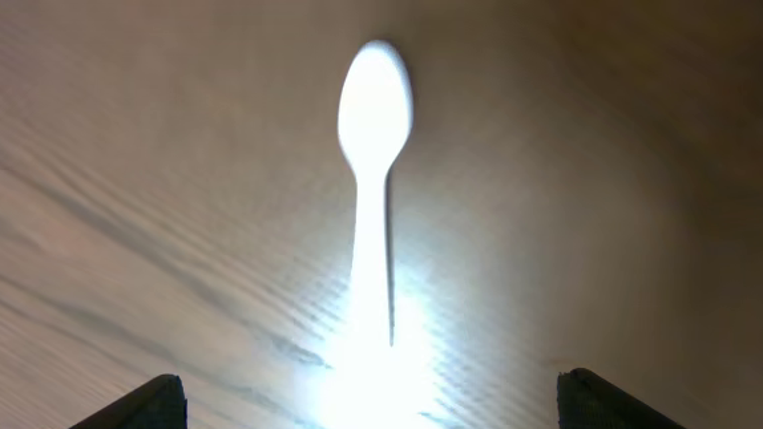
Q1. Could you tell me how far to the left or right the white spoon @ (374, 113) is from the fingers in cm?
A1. 0.3 centimeters left to line up with the white spoon.

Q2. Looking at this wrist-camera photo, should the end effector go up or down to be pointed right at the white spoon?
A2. Should be up.

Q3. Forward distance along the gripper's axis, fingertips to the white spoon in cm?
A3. About 13.6 centimeters along the axis.

